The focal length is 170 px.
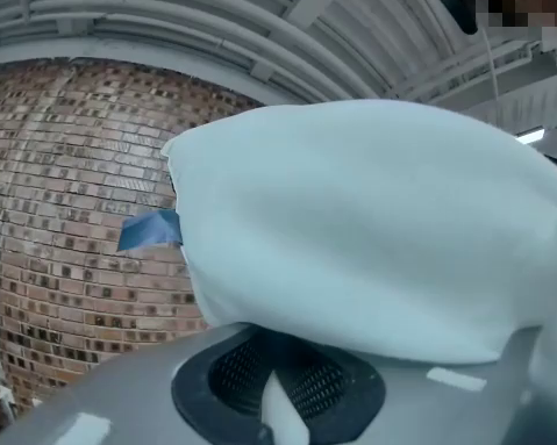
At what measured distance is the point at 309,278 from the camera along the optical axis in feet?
0.255

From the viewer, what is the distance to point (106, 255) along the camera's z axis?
1.744 ft

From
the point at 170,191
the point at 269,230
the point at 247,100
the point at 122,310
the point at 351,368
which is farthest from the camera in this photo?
the point at 247,100

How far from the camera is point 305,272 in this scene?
0.260ft

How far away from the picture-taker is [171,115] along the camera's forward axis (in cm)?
79.6

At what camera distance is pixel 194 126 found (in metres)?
0.863

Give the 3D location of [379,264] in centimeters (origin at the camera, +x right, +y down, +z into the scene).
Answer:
(4.4, 1.8, 7.0)

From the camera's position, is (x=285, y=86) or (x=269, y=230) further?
(x=285, y=86)

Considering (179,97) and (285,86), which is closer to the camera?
(179,97)

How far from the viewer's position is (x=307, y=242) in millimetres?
84

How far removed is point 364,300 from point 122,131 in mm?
1100

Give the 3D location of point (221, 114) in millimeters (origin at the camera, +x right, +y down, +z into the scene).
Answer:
(-342, -673, 971)

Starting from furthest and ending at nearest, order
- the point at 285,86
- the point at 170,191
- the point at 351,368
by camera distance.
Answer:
the point at 285,86 > the point at 170,191 > the point at 351,368

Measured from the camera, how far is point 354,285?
0.234ft

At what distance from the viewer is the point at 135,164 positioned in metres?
0.663

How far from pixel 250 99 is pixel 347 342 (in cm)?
142.9

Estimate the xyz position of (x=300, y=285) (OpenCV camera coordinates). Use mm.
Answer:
(10, 29, 78)

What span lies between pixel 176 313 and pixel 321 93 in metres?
1.713

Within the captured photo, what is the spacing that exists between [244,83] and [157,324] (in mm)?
1605

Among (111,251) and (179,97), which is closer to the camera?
(111,251)

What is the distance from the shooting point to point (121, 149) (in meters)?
0.632

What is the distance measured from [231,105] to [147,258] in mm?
1038

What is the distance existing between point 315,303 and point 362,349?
0.102 feet
